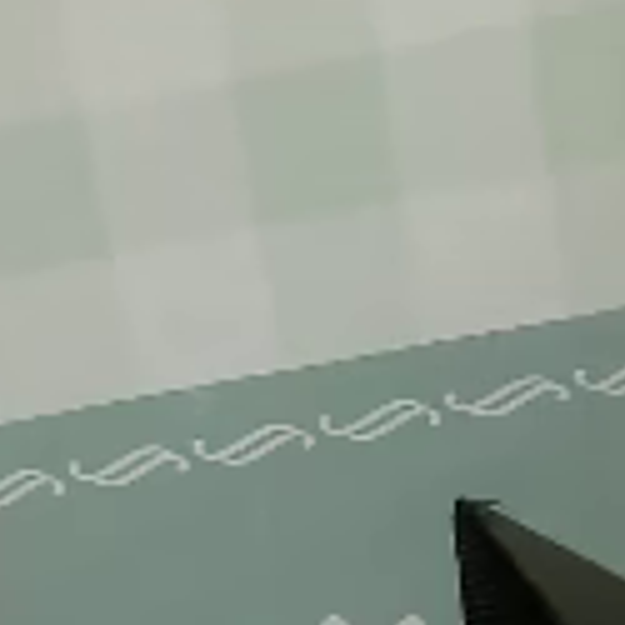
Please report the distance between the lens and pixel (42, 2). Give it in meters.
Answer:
0.302 m
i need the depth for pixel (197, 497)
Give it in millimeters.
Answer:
318 mm
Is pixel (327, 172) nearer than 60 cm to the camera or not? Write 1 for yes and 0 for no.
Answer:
1
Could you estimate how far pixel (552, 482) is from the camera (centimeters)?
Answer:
32.1 cm
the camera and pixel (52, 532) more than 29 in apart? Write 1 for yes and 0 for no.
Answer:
0
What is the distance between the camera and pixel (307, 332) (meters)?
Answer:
0.315 m
